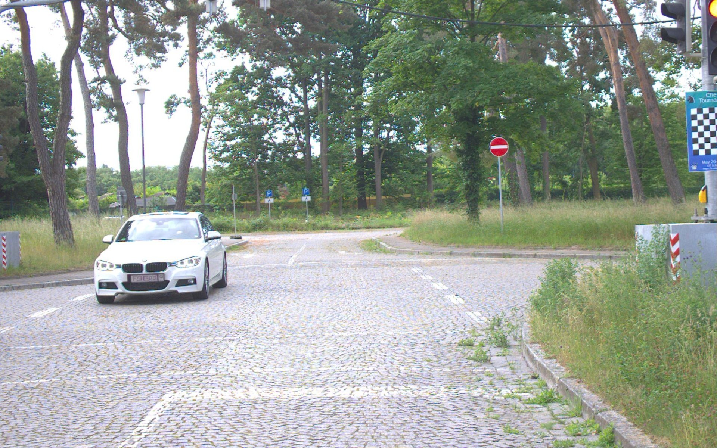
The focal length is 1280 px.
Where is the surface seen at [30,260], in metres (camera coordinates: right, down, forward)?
(-7.96, 0.99, 31.31)

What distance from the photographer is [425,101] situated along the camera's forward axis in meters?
42.4

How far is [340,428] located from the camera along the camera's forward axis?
8686mm

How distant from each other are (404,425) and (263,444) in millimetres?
1151

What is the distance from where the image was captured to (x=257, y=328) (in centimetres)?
1586

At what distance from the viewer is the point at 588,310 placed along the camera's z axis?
1160cm

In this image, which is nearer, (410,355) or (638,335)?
(638,335)

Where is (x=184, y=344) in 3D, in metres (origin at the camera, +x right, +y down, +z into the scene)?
(-1.93, 1.40, 14.38)

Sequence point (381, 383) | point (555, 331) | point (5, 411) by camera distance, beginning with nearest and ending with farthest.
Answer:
1. point (5, 411)
2. point (381, 383)
3. point (555, 331)

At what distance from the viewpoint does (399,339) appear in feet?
47.0

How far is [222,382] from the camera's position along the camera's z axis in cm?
1120

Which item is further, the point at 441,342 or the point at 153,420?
the point at 441,342

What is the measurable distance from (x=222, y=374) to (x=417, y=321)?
5.21m

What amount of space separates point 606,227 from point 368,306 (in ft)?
59.0

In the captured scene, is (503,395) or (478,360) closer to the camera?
(503,395)

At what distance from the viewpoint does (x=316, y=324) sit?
16.1 m

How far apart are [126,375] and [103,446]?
351 cm

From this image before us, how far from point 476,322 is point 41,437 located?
819cm

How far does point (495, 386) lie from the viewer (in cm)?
1100

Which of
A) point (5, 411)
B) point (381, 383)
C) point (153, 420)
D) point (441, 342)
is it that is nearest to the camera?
point (153, 420)

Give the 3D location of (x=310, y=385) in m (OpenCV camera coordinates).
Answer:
(-0.38, 1.39, 10.75)

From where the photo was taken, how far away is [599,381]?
9635mm

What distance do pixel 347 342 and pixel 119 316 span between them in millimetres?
5811
